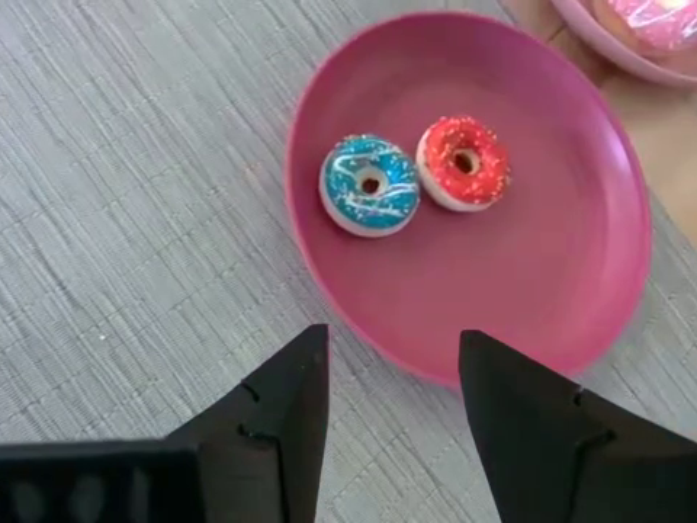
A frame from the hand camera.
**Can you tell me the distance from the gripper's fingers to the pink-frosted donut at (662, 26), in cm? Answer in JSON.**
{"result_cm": 29.5}

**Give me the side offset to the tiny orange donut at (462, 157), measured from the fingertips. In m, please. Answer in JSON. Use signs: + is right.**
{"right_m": 0.043}

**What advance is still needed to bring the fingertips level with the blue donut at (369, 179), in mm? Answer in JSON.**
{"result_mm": 135}

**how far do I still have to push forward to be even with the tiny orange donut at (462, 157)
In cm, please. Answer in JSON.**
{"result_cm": 15.2}

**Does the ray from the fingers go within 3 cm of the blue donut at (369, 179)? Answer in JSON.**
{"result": true}

